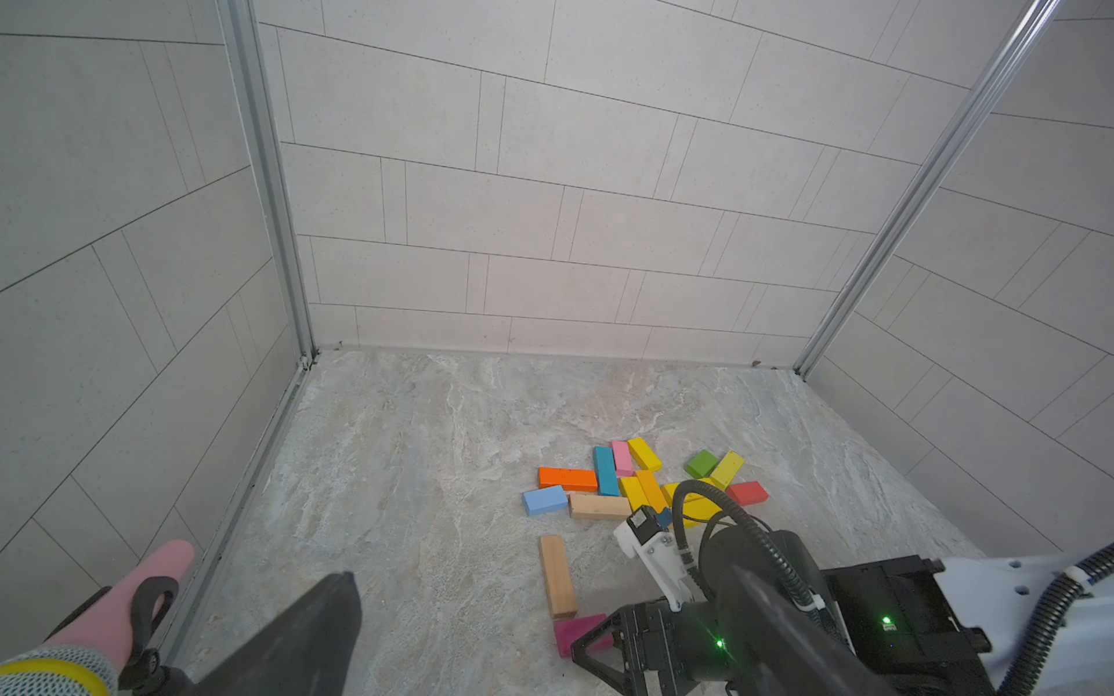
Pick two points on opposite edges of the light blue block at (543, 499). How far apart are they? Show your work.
Physical size ≈ 6.0 cm
Opposite edges: (524, 505), (566, 494)
Size in the image = √((566 - 524)² + (505 - 494)²) = 43 px
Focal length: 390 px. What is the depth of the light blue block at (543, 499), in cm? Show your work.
Depth = focal length · physical size / size in the image = 390 · 6.0 / 43 = 54.4 cm
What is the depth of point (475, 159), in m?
0.615
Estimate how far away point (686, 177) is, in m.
0.695
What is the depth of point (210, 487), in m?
0.464
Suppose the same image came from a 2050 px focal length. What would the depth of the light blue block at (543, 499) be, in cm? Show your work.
Depth = focal length · physical size / size in the image = 2050 · 6.0 / 43 = 286.0 cm
